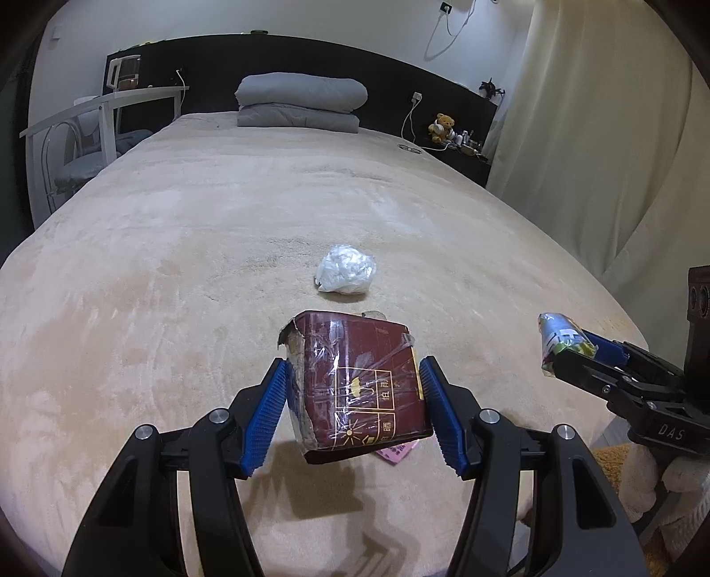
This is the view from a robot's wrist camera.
Input: The surface at (449,347) vs the surface at (395,509): how much deeper into the scene is the first? Roughly is fine.
Output: 5 in
Input: The surface at (460,241) vs the surface at (224,369): how much deeper into the scene is the first? Roughly is fine.
Output: 11 in
Input: The surface at (523,178) vs the surface at (391,389): how much deeper into the scene is the first? Roughly is fine.
Output: 53 in
Input: Give the depth of the surface at (330,479) relative to the camera. Roughly is fine.
Output: 6 in
Input: What distance separates the surface at (330,479) from the surface at (224,369)? Roughly is fine.
Output: 5 in
Input: If I drew a straight line from the surface at (523,178) to the surface at (395,509), how long would it be? Roughly is fine.
Output: 76 in
